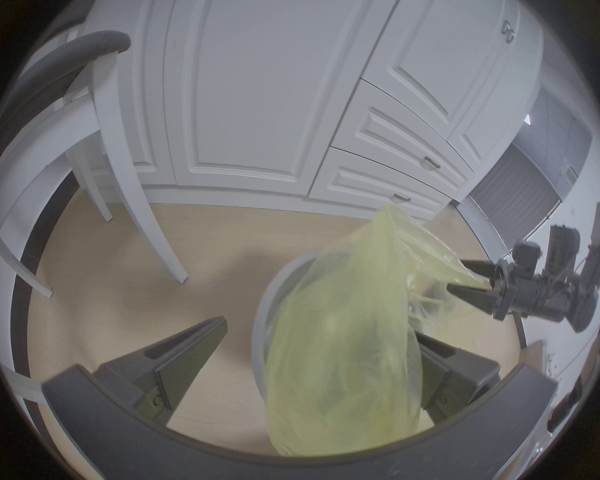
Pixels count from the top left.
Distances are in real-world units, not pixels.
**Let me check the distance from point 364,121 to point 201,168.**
43.8 cm.

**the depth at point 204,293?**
33.4 cm.

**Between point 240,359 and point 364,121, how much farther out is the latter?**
5.3 cm.

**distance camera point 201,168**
36.6 cm.

